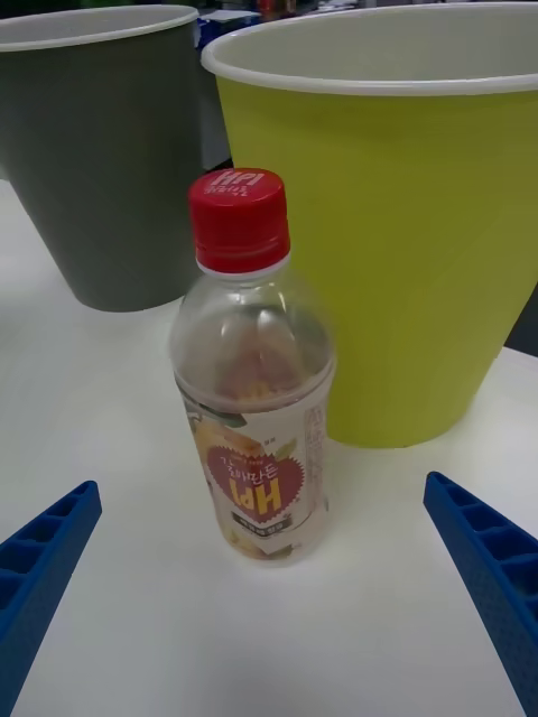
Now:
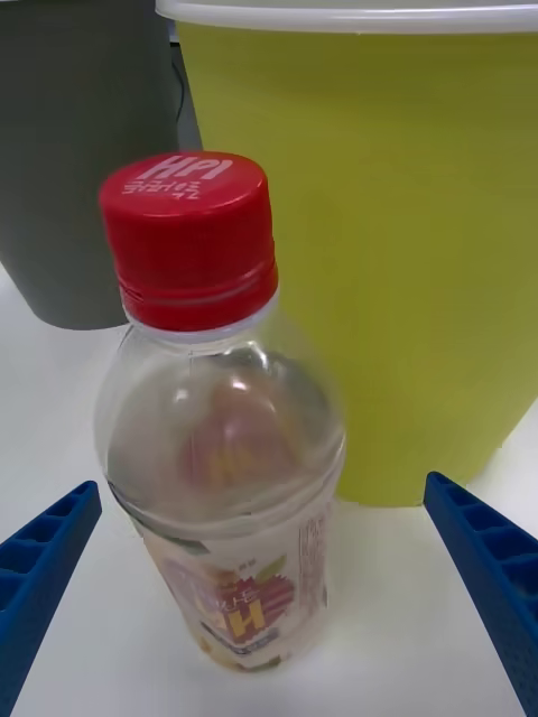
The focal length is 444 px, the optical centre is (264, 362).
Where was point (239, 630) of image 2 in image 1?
[262, 507]
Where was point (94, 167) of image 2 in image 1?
[135, 172]
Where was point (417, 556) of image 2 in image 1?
[402, 483]
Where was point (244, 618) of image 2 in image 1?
[267, 495]
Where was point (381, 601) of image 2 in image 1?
[372, 515]
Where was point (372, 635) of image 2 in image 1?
[364, 539]
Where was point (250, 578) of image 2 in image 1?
[271, 455]
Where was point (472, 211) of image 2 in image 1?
[420, 204]
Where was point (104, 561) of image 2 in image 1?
[150, 489]
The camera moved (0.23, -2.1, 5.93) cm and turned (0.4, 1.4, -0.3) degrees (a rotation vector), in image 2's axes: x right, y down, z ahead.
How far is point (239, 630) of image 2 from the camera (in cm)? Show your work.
Match in image 1: (262, 507)
Lens distortion: small
With the camera's turn undone = (262, 507) rotated by (-0.4, -1.4, 0.3) degrees = (250, 510)
Disparity in y = 510 - 630 = -120 px
Pixels from centre = 510 - 362 = 148 px
Depth = (focal length * move down - pixels from centre * move ahead) / disparity = (444 * (-2.1) - 148 * 5.93) / (-120) = (-932.4 - 877.64) / (-120) = -1810.04 / (-120) = 15.1 cm
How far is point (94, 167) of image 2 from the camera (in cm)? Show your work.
Match in image 1: (135, 172)
Lens distortion: small
With the camera's turn undone = (135, 172) rotated by (-0.4, -1.4, 0.3) degrees = (125, 174)
Disparity in x = 125 - 94 = 31 px
Pixels from centre = 125 - 264 = -139 px
Depth = (focal length * move right - pixels from centre * move ahead) / disparity = (444 * 0.23 - (-139) * 5.93) / 31 = (102.12 - (-824.27)) / 31 = 926.39 / 31 = 29.9 cm
